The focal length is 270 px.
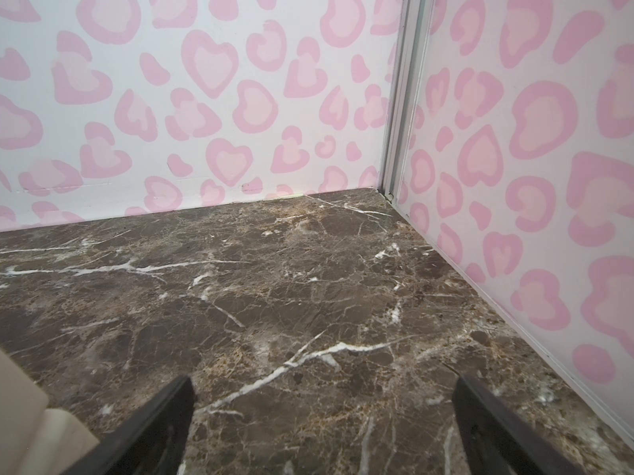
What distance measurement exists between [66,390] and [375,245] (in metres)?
0.327

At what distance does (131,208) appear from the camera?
446mm

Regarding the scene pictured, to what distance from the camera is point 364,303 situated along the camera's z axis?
27.9 cm

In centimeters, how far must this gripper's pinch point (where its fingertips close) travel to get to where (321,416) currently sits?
12.2

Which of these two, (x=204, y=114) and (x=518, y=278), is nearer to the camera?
(x=518, y=278)

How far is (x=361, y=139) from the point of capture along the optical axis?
0.491 metres

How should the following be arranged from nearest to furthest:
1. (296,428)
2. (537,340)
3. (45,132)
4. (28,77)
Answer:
(296,428)
(537,340)
(28,77)
(45,132)

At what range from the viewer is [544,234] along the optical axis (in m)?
0.284

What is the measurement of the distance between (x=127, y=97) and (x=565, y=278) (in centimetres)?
57.4

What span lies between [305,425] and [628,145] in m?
0.325

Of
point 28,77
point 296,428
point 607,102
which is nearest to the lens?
point 296,428

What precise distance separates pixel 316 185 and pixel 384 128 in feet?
0.522

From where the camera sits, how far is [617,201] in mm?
222

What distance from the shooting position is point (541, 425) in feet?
0.616

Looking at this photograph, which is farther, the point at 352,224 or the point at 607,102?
the point at 352,224

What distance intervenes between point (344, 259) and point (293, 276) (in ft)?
0.229

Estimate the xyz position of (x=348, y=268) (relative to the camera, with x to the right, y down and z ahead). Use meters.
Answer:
(0.039, 0.035, 0.322)

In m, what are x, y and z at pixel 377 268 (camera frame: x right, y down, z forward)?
(0.073, 0.036, 0.320)

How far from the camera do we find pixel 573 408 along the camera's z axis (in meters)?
0.196

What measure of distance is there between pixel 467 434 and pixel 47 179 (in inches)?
22.05

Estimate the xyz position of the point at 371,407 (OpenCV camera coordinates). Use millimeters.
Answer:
(41, 119, 198)

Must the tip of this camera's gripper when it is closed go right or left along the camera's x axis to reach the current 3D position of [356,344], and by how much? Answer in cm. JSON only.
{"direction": "right", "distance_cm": 3.4}

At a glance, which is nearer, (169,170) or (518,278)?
(518,278)

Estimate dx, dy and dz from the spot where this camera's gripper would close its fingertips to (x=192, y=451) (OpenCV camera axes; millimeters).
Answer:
(-85, 82, 83)

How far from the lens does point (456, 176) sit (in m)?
0.390

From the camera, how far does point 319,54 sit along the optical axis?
1.336ft

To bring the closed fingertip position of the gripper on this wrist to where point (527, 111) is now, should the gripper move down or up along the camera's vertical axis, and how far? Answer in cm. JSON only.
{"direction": "up", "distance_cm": 17.7}
